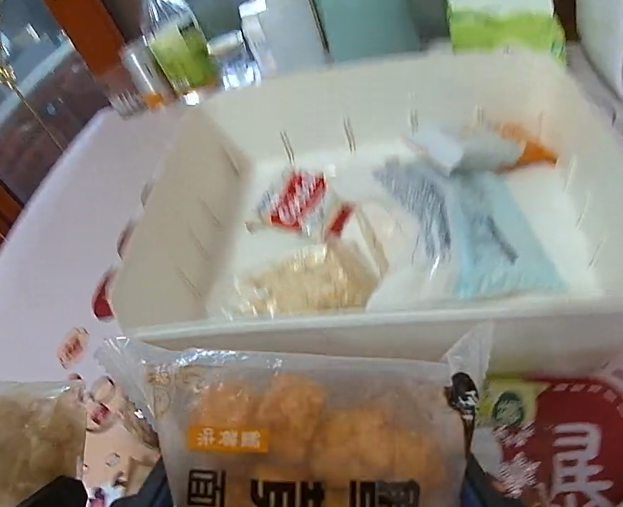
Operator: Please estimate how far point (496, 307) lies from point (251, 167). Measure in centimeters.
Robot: Roughly 30.2 centimetres.
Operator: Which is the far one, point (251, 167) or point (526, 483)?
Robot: Point (251, 167) sits farther back.
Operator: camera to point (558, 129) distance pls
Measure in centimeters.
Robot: Roughly 30.3 centimetres.
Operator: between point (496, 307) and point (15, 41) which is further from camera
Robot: Point (15, 41).
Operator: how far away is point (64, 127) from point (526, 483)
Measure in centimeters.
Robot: Roughly 175.0 centimetres in a straight line.
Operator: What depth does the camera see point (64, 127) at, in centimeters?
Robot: I'd estimate 143.7 centimetres.
